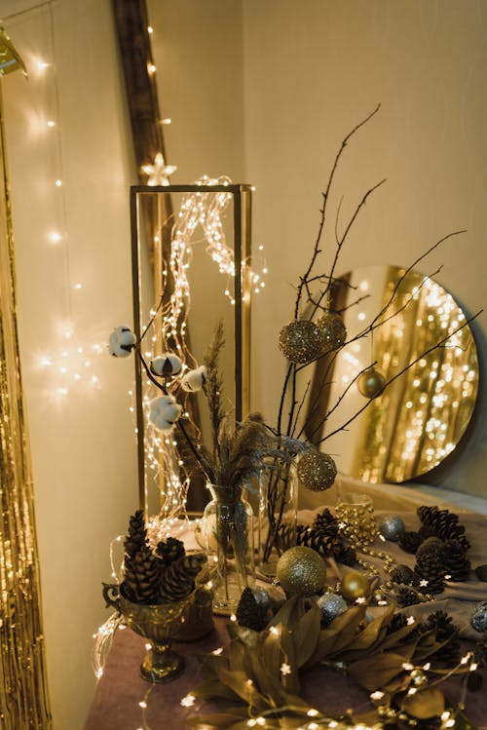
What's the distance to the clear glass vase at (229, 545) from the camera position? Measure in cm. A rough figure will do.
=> I'd say 167 centimeters.
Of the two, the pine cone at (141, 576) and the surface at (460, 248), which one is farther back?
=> The surface at (460, 248) lies farther out.
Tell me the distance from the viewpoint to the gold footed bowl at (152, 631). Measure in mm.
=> Its depth is about 1517 millimeters.
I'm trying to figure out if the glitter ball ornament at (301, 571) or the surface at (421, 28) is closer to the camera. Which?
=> The glitter ball ornament at (301, 571) is the nearer one.
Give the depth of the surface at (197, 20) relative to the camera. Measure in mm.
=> Roughly 2278 millimeters.
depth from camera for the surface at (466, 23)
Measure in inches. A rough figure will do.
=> Roughly 77 inches from the viewpoint.
